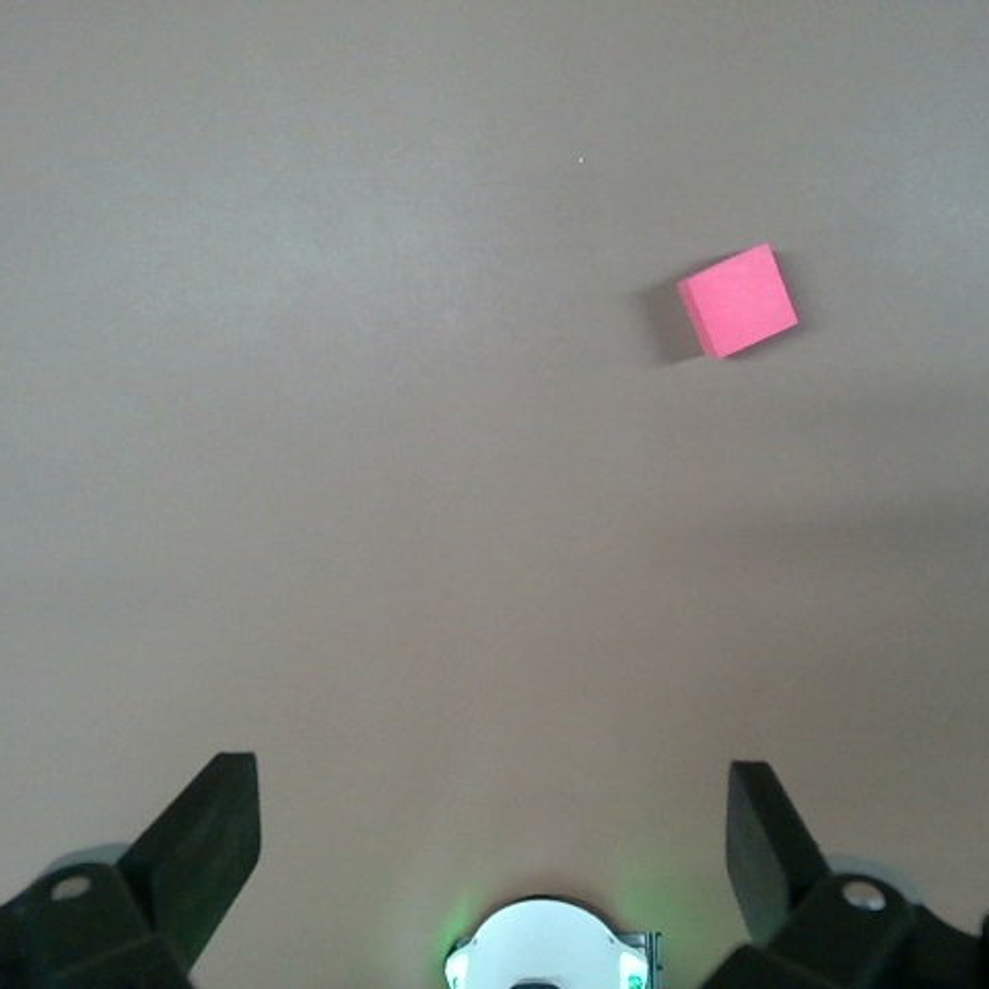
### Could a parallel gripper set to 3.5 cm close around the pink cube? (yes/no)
No.

